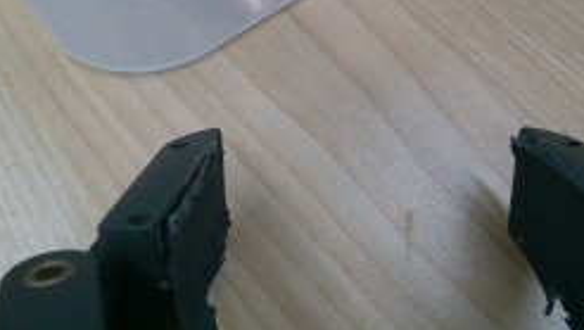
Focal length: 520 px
Of the spot at pixel column 340, row 288 and the spot at pixel column 148, row 179, the one nearer the lens is the spot at pixel column 148, row 179.
The estimated depth of the spot at pixel column 217, row 72 from the camera is 12.4 centimetres.
Of the pair the spot at pixel column 423, row 328 and the spot at pixel column 347, row 24, the one farther out is the spot at pixel column 347, row 24.
The range from the camera to the spot at pixel column 530, row 105 is 11.6 centimetres.
The camera's distance to the spot at pixel column 547, row 224 comes out to 7.8 centimetres.
